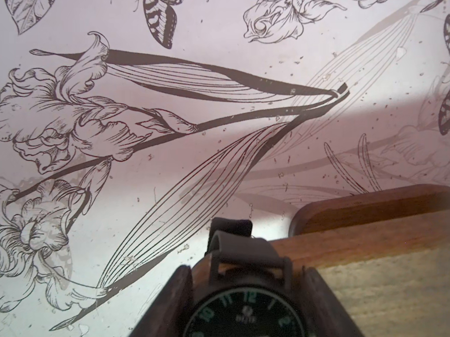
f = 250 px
the watch distance (gripper tips): 2.3 cm.
